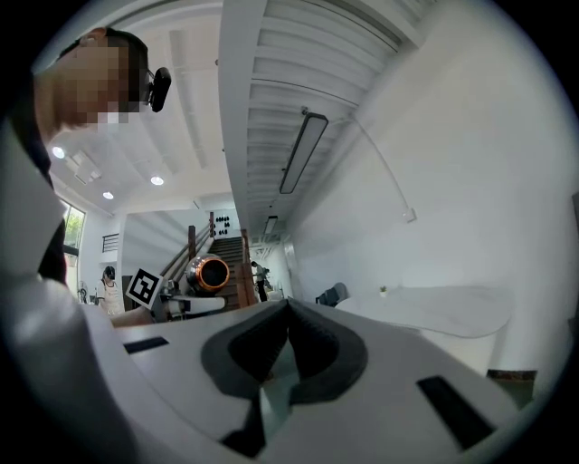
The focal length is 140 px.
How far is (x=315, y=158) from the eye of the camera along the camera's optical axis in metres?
1.792

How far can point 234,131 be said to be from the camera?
1.005 m

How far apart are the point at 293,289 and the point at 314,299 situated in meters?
1.725

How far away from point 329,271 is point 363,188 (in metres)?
1.377

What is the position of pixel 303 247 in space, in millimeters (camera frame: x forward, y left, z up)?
(3120, -301, -352)

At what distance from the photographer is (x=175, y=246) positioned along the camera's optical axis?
2.485 m

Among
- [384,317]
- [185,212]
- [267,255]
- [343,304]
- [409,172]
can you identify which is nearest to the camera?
[384,317]

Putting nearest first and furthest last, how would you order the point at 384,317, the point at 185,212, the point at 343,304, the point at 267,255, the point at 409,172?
the point at 384,317 < the point at 409,172 < the point at 343,304 < the point at 185,212 < the point at 267,255

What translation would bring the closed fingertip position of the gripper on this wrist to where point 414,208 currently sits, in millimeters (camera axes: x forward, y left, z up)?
(695, -939, 232)

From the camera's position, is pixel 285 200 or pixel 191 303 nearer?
pixel 191 303

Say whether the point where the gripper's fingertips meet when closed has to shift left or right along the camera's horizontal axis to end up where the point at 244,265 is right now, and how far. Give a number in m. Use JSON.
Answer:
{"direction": "left", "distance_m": 0.451}

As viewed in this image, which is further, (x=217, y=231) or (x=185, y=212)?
(x=217, y=231)

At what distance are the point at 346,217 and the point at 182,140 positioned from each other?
369.7 centimetres

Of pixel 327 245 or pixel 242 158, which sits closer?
pixel 242 158

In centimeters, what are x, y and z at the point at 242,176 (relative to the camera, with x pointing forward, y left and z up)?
(163.5, 63.0, 73.2)

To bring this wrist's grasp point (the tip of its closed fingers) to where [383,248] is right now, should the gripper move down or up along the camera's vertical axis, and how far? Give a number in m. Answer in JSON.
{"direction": "down", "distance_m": 0.099}

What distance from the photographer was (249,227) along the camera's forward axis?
3.924 m

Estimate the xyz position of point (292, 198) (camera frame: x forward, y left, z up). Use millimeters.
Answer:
(2809, -45, 731)

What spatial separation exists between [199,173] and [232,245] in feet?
8.606

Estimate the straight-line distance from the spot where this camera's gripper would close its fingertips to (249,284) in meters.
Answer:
1.303

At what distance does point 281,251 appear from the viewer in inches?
205.23

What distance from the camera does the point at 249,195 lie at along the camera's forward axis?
96.97 inches

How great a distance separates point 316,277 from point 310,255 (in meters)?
0.473

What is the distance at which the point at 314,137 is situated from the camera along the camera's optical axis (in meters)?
1.066

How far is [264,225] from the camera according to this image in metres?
4.155

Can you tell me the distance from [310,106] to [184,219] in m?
3.812

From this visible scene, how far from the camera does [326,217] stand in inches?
80.91
